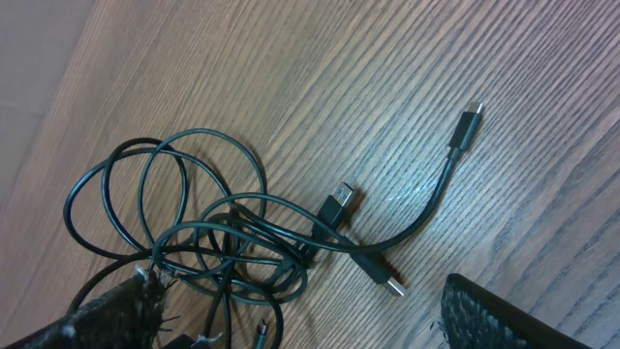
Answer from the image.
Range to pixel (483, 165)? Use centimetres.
18.2 centimetres
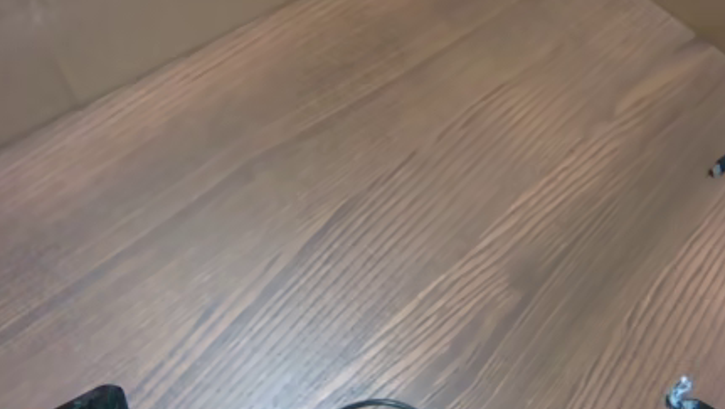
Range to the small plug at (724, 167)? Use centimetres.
65.8 centimetres
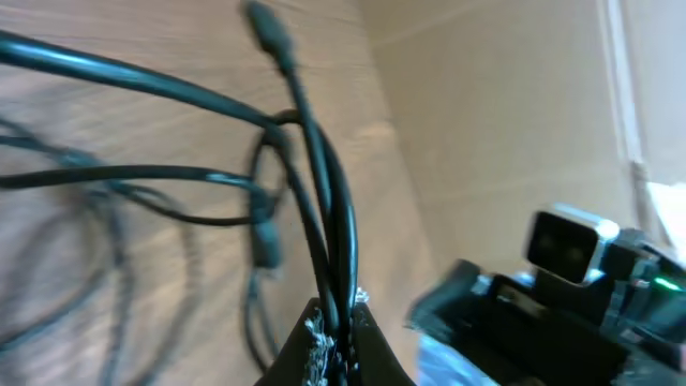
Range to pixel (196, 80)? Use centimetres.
30.4 centimetres
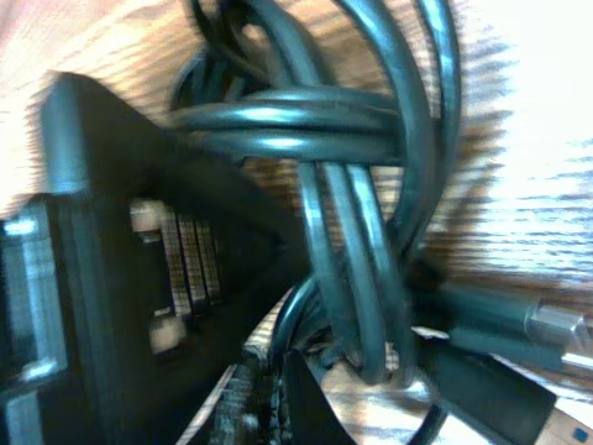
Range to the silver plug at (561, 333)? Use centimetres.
8.3 centimetres
